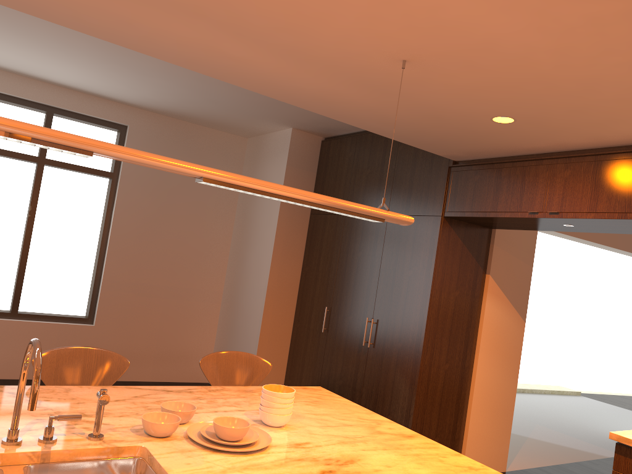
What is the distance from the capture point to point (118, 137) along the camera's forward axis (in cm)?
603

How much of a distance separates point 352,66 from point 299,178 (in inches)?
127

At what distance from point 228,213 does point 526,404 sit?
5.31 m

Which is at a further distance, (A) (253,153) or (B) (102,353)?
(A) (253,153)

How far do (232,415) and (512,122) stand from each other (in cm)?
226

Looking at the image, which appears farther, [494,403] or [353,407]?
[494,403]

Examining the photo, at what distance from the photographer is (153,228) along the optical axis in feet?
20.2

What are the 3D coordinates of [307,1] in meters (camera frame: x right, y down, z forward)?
(-0.03, -0.91, 2.12)

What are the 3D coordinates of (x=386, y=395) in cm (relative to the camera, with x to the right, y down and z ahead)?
(59, 134, 462)

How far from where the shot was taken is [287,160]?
5.83 metres

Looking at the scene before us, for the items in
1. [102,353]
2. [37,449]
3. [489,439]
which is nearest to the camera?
[37,449]

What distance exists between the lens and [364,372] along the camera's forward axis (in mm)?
4885

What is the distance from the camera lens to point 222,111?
5603 mm

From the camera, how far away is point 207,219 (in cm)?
649

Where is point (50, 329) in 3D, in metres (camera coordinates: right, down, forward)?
(-2.74, 0.95, 5.65)

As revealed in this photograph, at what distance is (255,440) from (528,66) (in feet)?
6.29

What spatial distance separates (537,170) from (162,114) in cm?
413

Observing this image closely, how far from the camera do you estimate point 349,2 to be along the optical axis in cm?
207

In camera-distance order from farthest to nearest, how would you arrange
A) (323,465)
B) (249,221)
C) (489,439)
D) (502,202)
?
(249,221), (489,439), (502,202), (323,465)

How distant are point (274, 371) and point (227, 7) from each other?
4304 mm

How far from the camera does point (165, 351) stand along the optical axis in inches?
247

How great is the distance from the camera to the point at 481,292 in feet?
15.5

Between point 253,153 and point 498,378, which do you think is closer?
point 498,378
